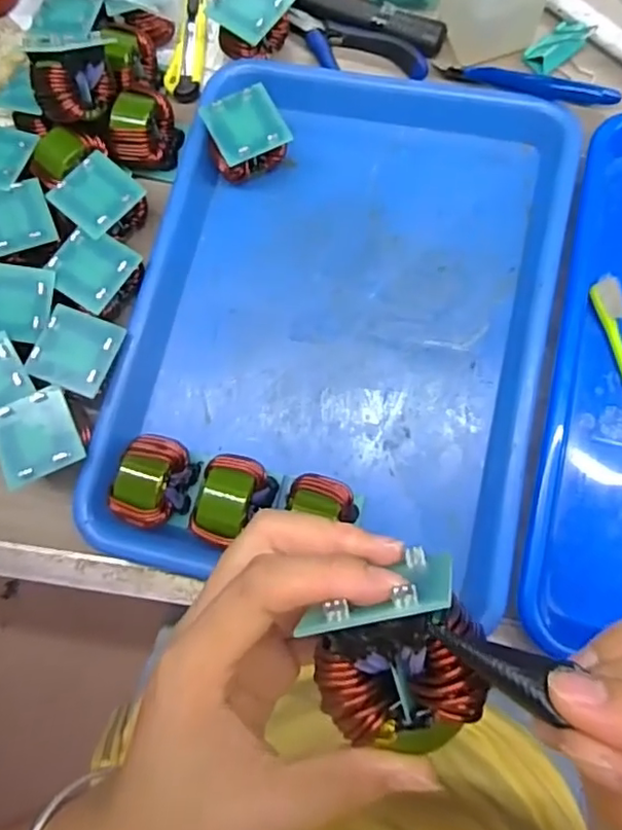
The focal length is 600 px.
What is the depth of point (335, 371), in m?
0.345
